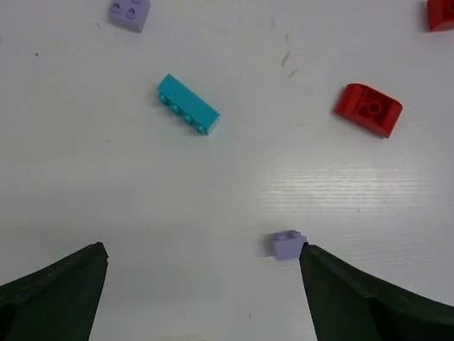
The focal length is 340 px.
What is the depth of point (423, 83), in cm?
35.8
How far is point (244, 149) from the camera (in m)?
0.36
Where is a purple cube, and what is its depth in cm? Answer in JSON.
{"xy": [128, 13], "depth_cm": 33.4}
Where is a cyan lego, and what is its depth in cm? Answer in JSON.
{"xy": [174, 95], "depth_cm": 32.6}
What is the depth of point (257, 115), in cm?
35.7
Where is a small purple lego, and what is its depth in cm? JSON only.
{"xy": [288, 242], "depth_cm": 33.1}
